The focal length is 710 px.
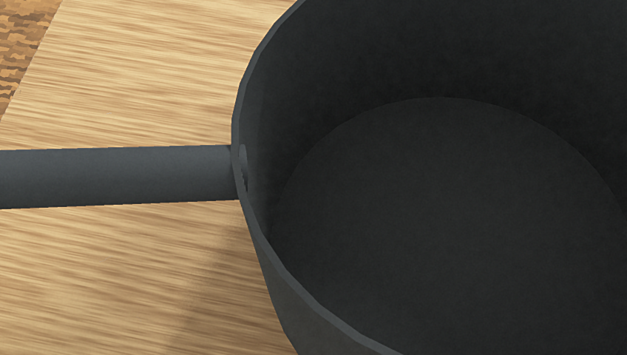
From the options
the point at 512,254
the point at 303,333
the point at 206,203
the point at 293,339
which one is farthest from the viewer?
the point at 206,203

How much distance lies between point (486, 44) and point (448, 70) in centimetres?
2.9

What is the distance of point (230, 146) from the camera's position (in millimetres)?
273

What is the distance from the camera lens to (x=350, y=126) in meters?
0.41

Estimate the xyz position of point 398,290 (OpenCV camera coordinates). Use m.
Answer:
(0.043, 0.057, 0.357)

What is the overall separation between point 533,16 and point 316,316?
0.643 feet

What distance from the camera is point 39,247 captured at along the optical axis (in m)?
0.38

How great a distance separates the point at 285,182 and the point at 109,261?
102 millimetres

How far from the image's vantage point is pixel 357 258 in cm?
36.6

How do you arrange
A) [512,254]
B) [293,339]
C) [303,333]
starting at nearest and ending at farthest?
1. [303,333]
2. [293,339]
3. [512,254]

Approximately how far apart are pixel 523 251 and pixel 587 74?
95mm

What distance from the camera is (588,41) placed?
1.113 ft

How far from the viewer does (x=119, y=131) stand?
416mm

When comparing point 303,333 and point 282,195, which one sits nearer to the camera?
point 303,333

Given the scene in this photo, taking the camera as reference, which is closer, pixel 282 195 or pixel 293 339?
pixel 293 339

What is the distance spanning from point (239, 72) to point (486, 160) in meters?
0.16

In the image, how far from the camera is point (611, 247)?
365 millimetres

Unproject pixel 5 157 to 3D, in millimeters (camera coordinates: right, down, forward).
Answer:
(-111, -7, 255)

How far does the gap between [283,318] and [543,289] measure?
13.4cm

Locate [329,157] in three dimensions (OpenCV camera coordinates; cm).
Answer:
(0.9, -1.1, 39.7)

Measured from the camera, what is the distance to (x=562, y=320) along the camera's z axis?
347 mm

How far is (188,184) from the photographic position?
26.5 cm
